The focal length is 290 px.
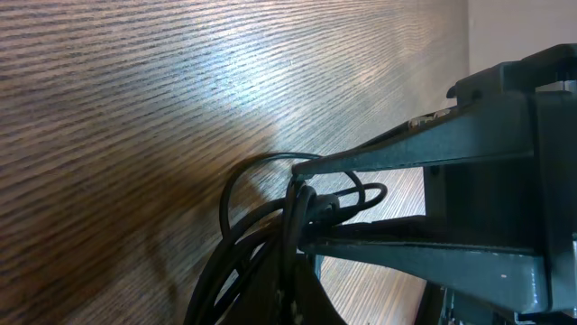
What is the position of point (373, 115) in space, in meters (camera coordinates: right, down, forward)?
(0.076, -0.043, 0.264)

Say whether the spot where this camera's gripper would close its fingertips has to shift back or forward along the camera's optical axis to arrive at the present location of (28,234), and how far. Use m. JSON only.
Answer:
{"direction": "back", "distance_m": 0.017}

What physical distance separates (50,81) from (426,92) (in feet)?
1.40

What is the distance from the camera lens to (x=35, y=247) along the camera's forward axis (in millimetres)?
80

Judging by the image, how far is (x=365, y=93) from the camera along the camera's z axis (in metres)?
0.25

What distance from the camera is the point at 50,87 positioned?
0.267 ft

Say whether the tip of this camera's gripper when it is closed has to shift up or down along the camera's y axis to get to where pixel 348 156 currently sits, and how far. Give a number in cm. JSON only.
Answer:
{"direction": "up", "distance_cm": 3.6}

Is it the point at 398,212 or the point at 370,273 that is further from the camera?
the point at 398,212

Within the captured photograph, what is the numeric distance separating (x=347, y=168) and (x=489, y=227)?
0.07 metres

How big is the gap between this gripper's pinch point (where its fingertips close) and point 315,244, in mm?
17

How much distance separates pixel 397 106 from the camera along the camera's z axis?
1.023 ft

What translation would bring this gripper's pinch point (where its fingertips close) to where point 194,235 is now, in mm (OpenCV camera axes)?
(-38, -4, 24)

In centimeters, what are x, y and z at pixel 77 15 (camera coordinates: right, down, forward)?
(-6.3, -4.4, 8.6)

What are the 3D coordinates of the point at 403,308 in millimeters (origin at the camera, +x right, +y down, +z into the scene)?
(143, 181, 364)

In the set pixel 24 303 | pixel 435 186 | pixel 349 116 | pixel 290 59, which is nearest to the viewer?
pixel 24 303

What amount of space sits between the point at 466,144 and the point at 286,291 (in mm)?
74

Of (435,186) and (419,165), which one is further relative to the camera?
(435,186)

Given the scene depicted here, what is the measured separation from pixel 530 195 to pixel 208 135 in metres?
0.12

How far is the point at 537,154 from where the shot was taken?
0.304 ft

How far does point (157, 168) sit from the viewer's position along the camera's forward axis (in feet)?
0.35

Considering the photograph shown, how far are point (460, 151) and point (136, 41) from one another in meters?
0.12

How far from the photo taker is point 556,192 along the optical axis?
0.303 feet

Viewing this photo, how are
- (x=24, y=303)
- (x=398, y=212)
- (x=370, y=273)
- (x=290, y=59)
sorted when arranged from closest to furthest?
(x=24, y=303)
(x=290, y=59)
(x=370, y=273)
(x=398, y=212)

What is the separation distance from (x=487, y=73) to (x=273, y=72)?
0.332ft

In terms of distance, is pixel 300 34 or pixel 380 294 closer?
pixel 300 34

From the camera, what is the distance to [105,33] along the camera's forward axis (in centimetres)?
9.2

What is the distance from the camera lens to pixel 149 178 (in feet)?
0.34
